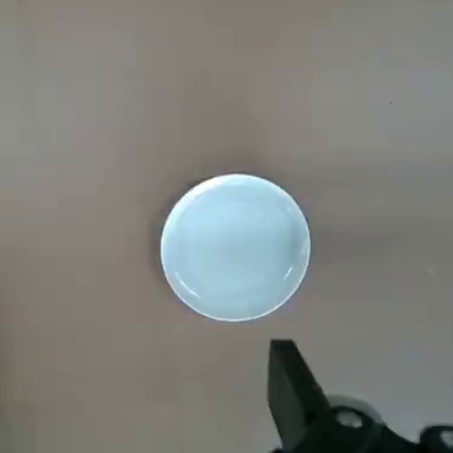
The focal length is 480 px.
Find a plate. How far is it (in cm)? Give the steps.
Location: (235, 241)
Endpoints: (161, 247), (309, 247)
Apparent size = 309 − 161 = 148 px
True size ≈ 18.5 cm
Distance = focal length × true size ÷ apparent size = 480 × 18.5 ÷ 148 = 60.0 cm
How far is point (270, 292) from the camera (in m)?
0.606
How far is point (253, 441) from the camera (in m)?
0.636
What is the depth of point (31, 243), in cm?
60.4
